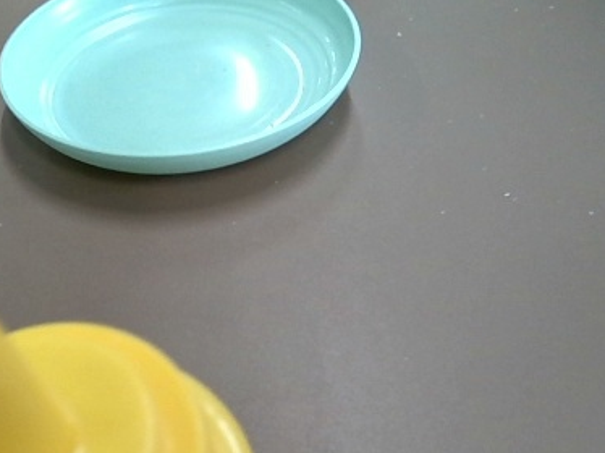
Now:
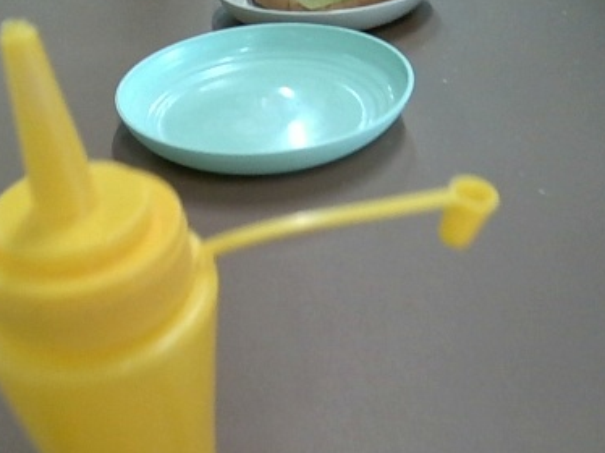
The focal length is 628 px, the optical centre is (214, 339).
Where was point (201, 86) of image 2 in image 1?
[106, 44]
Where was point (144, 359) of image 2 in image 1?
moved
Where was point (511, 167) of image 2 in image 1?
[475, 156]
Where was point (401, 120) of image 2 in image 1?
[347, 92]
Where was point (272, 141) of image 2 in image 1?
[194, 124]
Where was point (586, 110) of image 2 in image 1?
[559, 75]
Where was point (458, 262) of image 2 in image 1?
[414, 296]
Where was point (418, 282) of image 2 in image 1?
[367, 325]
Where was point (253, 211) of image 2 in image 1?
[169, 224]
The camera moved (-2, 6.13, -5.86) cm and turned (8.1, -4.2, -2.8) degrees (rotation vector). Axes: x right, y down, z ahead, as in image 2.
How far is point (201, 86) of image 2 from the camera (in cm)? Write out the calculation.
Match in image 1: (106, 44)
Lens distortion: small
Corrected for the turn = (106, 44) rotated by (-8.1, 4.2, 2.8) degrees = (169, 145)
Shift in y = 145 - 86 = 59 px
Pixels from centre = 145 - 339 = -194 px
Depth = (focal length * move down - pixels from centre * move ahead) / shift = (628 * 6.13 - (-194) * (-5.86)) / 59 = (3849.64 - 1136.84) / 59 = 2712.8 / 59 = 46.0 cm
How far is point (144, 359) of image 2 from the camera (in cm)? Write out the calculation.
Match in image 1: it moved, so can't triangulate
Depth by eye ≈ 9.8 cm
